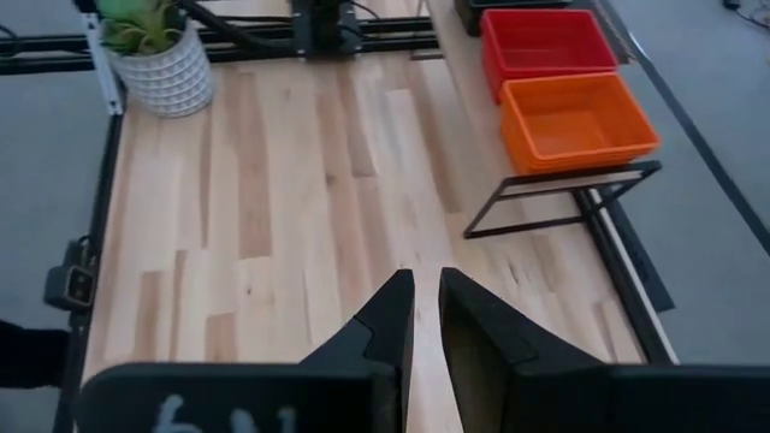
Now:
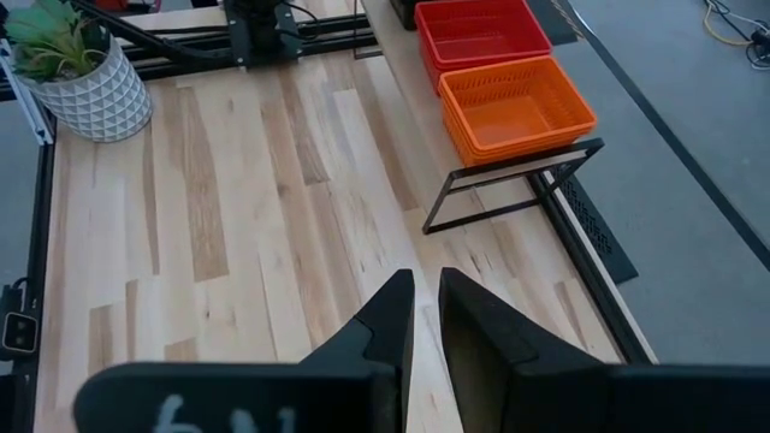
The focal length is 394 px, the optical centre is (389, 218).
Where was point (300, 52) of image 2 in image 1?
[359, 48]
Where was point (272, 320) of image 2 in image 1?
[309, 304]
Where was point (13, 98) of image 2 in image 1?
[92, 68]
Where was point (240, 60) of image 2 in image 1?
[300, 52]
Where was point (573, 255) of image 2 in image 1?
[614, 277]
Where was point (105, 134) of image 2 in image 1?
[170, 109]
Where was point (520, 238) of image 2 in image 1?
[560, 254]
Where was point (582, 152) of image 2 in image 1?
[637, 172]
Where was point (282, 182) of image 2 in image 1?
[330, 172]
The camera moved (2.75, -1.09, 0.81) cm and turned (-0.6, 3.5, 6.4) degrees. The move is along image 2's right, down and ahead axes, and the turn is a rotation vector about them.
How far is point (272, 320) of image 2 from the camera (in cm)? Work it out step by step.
Match in image 1: (309, 304)
Lens distortion: small
Corrected for the turn = (309, 304) rotated by (0.6, -3.5, -6.4) degrees = (294, 311)
Parallax in x = 294 − 272 = 22 px
Pixels from centre = 294 − 389 = -95 px
Depth = (focal length × move right − pixels from centre × move ahead) / parallax = (394 × 2.75 − (-95) × 0.81) / 22 = (1083.5 − (-76.95)) / 22 = 1160.45 / 22 = 52.7 cm
